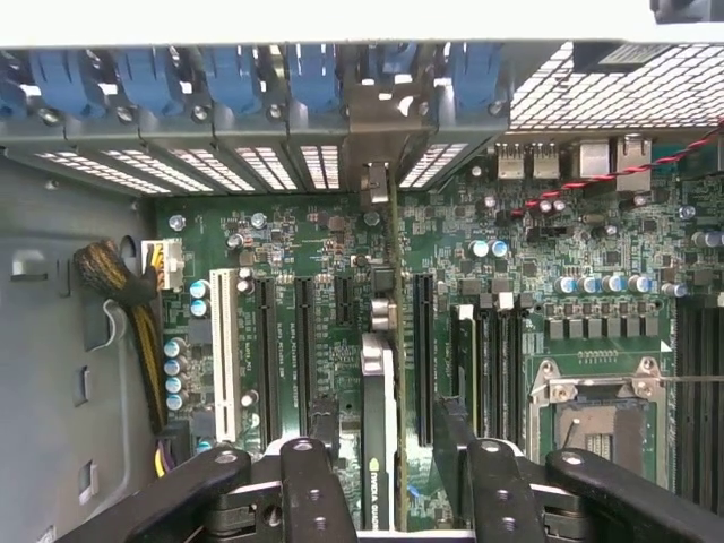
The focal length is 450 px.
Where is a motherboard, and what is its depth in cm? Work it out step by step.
Position in the image: (536, 313)
Edge pixels: (166, 384), (705, 301)
Size in pixels = sqrt((705 - 166)^2 + (384 - 301)^2) = 545 px
Actual size: about 27.9 cm
Distance from the camera = focal length * actual size / size in pixels = 450 * 27.9 / 545 = 23.0 cm
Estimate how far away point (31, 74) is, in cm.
11.1
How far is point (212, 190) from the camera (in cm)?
21.3
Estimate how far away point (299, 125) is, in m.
0.12
